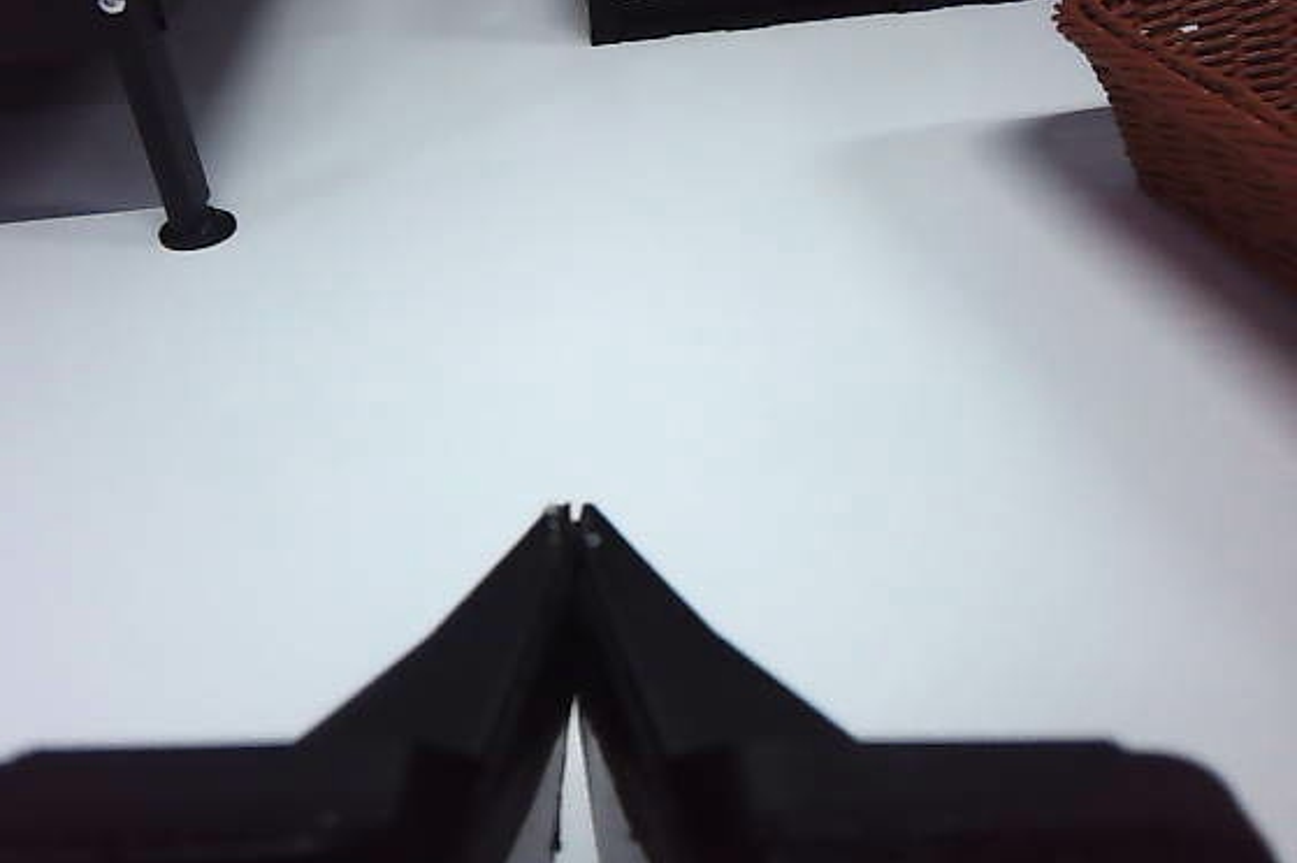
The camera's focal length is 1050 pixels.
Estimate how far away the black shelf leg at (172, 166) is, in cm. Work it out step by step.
Real size ≈ 8.1 cm
Edge pixels: (120, 36), (205, 247)
Size in the image = √((205 − 120)² + (247 − 36)²) = 227 px
Distance from the camera = focal length × real size / size in the image = 1050 × 8.1 / 227 = 37.5 cm
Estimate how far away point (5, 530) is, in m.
0.279
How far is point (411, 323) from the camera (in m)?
0.346
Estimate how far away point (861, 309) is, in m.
0.339
